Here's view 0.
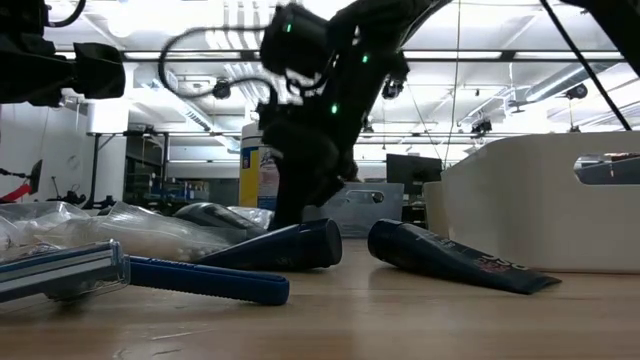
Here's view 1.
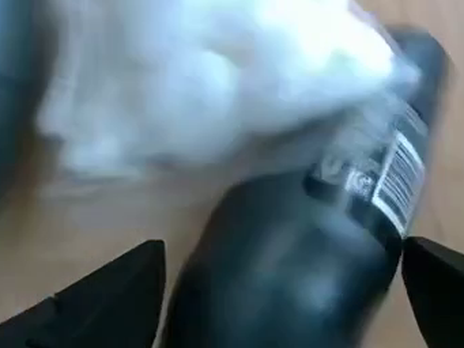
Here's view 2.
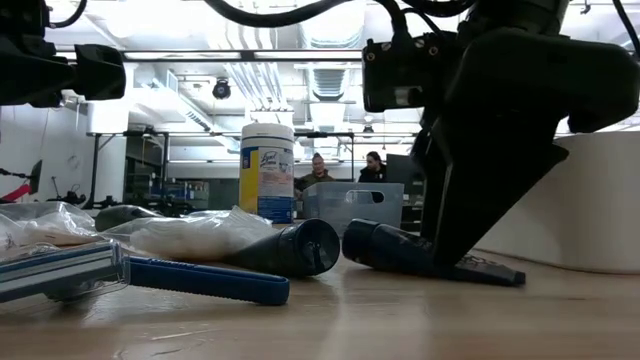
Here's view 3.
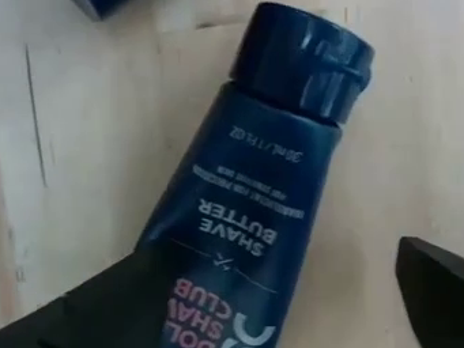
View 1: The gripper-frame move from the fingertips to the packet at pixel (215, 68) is 19 mm left, 45 mm up and 9 mm forward.
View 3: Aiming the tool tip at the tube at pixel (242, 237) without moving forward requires 12 mm left and 14 mm up.
